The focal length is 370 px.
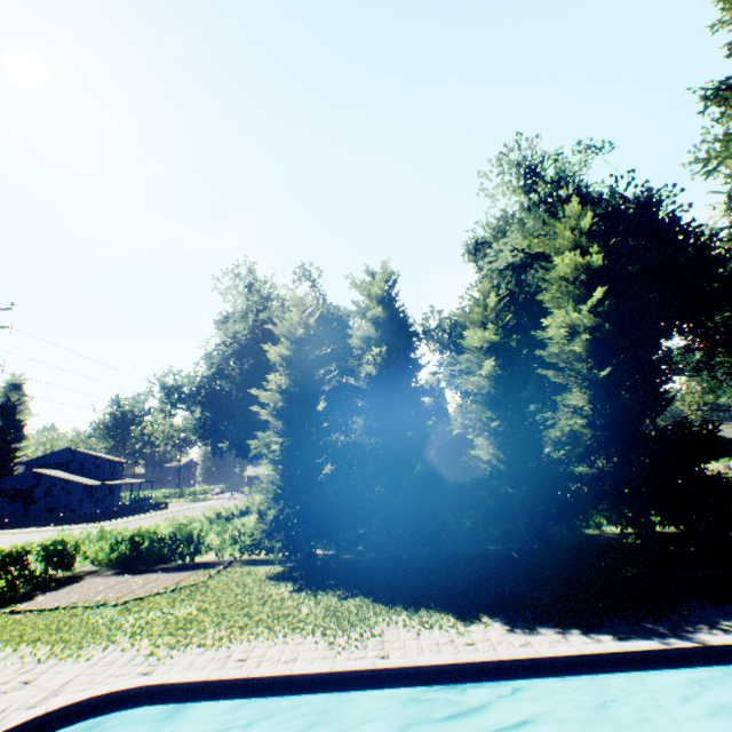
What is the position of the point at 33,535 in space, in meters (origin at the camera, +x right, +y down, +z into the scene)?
(-30.41, 15.55, 33.50)

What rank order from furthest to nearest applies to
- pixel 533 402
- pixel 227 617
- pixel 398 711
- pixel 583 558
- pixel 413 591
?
1. pixel 533 402
2. pixel 583 558
3. pixel 413 591
4. pixel 227 617
5. pixel 398 711

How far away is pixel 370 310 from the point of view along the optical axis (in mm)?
18094

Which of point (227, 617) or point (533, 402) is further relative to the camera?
point (533, 402)

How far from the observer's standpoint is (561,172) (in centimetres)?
2525

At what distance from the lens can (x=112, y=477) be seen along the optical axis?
60438 millimetres

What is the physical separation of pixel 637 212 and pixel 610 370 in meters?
20.8

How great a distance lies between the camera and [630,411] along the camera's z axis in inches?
627

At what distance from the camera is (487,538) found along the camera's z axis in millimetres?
17922

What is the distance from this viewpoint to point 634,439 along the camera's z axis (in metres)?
16.0

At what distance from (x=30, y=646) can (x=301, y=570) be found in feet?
26.5

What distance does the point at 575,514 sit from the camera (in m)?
14.6

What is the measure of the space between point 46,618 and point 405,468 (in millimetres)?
12701

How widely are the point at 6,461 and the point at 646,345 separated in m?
92.4

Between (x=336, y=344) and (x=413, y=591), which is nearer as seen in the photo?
(x=413, y=591)

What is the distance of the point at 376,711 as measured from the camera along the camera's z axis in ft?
23.4

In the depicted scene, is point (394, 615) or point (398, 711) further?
point (394, 615)

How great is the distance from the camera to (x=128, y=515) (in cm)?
4575

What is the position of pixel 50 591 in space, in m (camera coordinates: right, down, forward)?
(-12.49, 8.95, 14.51)

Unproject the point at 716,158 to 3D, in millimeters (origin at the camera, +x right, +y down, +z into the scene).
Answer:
(16477, -9757, 17203)

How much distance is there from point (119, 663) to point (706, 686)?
12.2 metres

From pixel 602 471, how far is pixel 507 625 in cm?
1128

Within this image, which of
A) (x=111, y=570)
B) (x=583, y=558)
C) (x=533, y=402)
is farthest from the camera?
(x=111, y=570)
